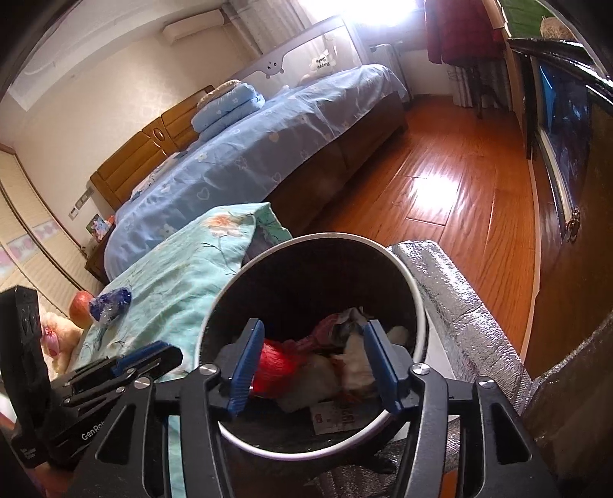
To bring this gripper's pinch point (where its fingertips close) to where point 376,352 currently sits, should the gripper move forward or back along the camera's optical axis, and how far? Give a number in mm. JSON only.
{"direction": "back", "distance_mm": 35}

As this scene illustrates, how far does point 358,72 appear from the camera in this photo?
974 millimetres

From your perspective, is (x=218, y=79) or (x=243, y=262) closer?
(x=243, y=262)

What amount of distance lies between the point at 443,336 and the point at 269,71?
7.738ft

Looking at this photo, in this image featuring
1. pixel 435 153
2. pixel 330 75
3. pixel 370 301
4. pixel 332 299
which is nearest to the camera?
pixel 370 301

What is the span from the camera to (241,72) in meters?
1.772

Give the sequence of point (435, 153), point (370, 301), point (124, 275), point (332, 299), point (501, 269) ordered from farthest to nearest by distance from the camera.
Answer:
1. point (435, 153)
2. point (501, 269)
3. point (124, 275)
4. point (332, 299)
5. point (370, 301)

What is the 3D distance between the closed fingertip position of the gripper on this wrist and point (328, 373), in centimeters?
14.9

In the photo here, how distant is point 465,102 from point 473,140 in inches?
29.94

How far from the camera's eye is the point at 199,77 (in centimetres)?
198.4

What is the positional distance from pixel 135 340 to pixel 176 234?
0.751ft

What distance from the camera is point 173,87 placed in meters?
1.827

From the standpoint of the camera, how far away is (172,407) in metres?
0.062

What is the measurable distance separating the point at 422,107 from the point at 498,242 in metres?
1.690

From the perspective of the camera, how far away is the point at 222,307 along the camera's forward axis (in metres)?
0.231

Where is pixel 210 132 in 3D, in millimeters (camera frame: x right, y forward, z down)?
(-758, 1468, -983)

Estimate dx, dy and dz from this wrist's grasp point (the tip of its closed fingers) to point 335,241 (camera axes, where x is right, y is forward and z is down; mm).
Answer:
(22, 97, -57)

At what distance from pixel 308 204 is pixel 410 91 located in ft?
6.062

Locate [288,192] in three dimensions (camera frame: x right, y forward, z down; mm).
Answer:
(-84, 826, -255)

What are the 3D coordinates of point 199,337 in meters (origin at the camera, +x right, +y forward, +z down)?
(-0.109, 0.203, 0.072)

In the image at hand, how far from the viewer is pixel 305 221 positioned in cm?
94.5

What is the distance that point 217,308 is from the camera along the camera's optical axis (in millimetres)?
227

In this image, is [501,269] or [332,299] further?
[501,269]

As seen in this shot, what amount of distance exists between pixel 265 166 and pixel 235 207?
39.2 centimetres

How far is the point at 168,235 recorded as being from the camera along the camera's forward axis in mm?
557

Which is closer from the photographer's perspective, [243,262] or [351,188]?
[243,262]

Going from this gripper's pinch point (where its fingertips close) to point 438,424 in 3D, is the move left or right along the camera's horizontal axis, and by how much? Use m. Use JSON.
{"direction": "right", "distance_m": 0.036}
